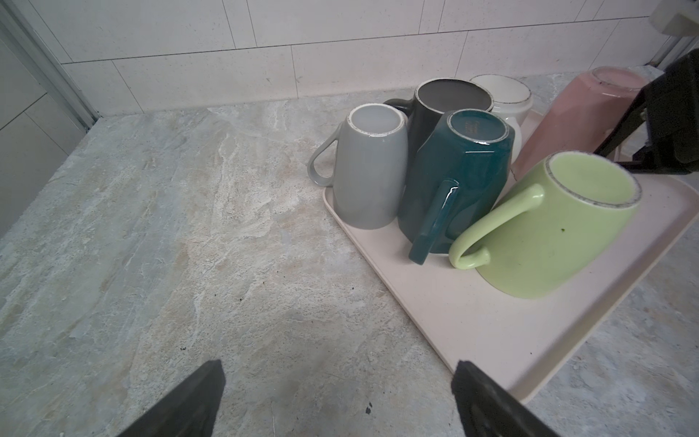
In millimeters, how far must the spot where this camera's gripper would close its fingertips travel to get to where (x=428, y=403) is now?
136

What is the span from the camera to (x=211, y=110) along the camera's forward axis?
0.450 meters

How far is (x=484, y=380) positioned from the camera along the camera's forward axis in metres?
0.080

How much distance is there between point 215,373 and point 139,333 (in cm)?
19.9

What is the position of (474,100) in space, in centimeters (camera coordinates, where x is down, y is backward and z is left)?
(-12.7, -25.0, -14.1)

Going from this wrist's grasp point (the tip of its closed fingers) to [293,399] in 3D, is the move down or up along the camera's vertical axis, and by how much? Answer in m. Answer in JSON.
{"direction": "down", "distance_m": 0.070}

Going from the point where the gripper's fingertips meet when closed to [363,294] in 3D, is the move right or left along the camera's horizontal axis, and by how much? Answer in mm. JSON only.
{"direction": "right", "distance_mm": 26}

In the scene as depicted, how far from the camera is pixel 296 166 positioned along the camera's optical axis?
1.153ft

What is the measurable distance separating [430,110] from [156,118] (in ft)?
1.535

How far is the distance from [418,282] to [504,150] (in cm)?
12.8

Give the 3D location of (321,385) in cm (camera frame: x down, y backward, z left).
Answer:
(11.3, -19.5, 1.3)

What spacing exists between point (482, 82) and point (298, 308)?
33.3cm

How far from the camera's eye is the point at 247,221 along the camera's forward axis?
11.60 inches

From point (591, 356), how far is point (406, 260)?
16.4cm

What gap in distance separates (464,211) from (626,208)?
0.093 metres

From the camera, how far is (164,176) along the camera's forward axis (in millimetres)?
347

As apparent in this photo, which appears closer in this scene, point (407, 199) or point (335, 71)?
point (407, 199)

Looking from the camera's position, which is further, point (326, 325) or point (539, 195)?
point (326, 325)

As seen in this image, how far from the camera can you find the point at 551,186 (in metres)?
0.170

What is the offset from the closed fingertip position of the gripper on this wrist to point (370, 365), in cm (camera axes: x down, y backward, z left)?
(5.2, -10.8, -2.8)

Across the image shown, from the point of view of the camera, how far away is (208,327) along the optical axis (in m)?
0.224

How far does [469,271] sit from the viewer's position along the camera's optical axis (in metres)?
0.247

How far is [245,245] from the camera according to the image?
0.900ft

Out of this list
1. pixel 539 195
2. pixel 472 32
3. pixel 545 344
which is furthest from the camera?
pixel 472 32

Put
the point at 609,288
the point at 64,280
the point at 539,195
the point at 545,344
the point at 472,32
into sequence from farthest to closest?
the point at 472,32
the point at 64,280
the point at 609,288
the point at 545,344
the point at 539,195

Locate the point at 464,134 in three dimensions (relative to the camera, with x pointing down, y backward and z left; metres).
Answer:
(-0.072, -0.189, -0.099)

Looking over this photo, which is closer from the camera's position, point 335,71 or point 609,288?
point 609,288
